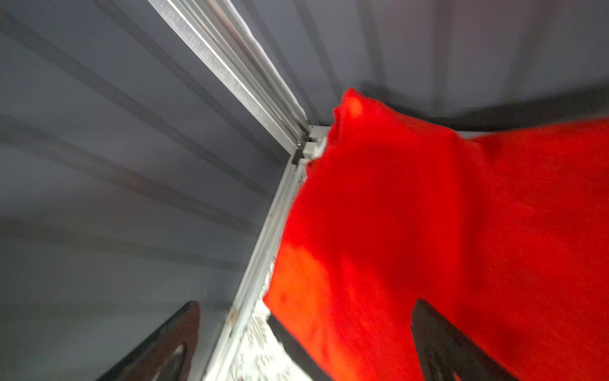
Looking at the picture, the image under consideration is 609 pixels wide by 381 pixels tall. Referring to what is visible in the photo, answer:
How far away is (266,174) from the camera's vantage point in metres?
0.36

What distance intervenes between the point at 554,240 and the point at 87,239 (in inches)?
13.52

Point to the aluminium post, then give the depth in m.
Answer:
(230,76), 0.270 m

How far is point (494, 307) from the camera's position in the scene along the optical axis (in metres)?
0.13

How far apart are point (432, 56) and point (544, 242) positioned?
0.16 m

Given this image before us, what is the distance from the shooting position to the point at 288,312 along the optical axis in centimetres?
17.3

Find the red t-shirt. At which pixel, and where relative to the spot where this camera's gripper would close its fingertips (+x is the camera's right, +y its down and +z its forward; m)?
(428,214), offset (0.091, -0.034, 0.062)

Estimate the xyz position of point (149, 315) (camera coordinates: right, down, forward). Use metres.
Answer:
(-0.177, 0.133, 0.243)

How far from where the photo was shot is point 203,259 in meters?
0.29

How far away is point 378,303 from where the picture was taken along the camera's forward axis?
14.1 cm

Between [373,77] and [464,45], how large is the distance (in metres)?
0.08

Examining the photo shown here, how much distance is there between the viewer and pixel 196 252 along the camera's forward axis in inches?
10.93

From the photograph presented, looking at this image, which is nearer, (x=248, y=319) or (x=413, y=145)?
(x=413, y=145)

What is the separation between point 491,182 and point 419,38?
0.411 ft

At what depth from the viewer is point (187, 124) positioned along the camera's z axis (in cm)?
24.2

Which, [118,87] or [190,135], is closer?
[118,87]

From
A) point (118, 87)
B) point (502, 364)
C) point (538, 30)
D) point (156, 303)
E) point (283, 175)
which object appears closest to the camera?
point (502, 364)

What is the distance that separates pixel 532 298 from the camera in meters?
0.12

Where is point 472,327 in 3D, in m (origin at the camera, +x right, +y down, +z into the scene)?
(0.104, 0.079, 0.132)

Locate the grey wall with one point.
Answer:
(99, 164)
